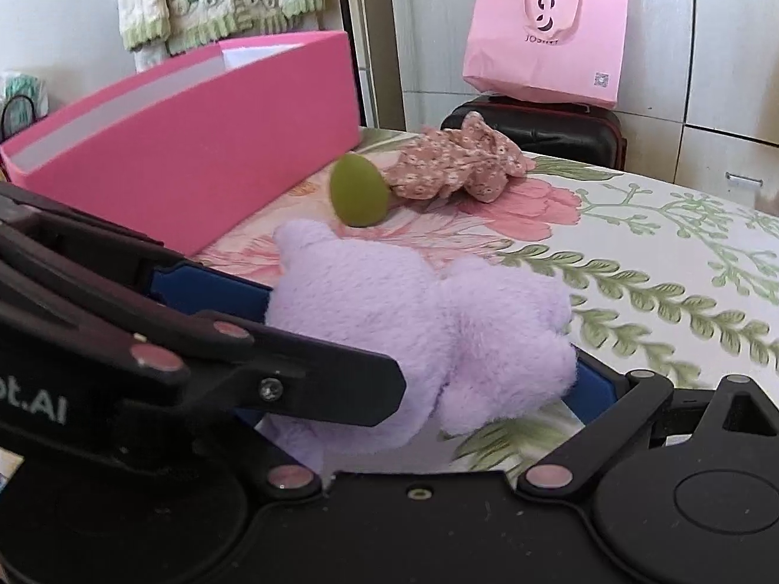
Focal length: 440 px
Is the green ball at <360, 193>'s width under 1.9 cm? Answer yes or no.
no
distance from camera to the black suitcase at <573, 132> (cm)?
75
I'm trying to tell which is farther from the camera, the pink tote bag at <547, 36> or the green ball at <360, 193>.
pink tote bag
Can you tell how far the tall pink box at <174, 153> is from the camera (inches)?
10
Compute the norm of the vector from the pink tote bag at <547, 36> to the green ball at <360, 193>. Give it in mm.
659
